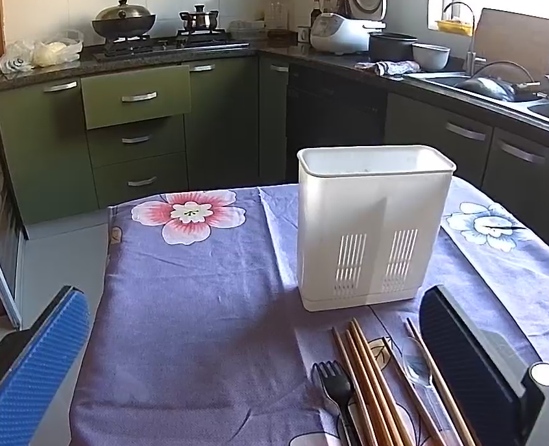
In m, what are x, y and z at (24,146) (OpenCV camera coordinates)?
(-1.104, -0.315, 1.492)

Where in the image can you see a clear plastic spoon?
(420, 369)

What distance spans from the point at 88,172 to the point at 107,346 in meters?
1.566

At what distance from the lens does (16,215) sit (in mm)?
1653

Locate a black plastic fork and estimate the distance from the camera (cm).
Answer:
(348, 430), 28.6 cm

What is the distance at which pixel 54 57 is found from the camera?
155.1 cm

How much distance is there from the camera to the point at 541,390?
6.5cm

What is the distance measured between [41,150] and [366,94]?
1386 millimetres

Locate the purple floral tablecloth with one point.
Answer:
(193, 339)

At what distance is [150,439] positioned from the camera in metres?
0.273

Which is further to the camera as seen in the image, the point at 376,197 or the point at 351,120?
the point at 351,120

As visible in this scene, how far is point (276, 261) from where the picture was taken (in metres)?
0.485

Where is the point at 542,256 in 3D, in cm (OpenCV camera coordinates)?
(38.0, 5.7, 47.5)

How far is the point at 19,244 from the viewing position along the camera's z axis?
5.198 feet

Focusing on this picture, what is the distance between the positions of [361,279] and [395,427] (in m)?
0.155

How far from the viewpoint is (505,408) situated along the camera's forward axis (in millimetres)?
68

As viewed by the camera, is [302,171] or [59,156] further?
[59,156]

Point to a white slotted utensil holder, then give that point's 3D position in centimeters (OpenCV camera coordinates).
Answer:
[371, 226], at (8.8, 0.4, 35.8)

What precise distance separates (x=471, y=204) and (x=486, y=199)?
3.8 centimetres

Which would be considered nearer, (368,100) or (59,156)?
(368,100)

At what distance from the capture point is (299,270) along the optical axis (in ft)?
1.347
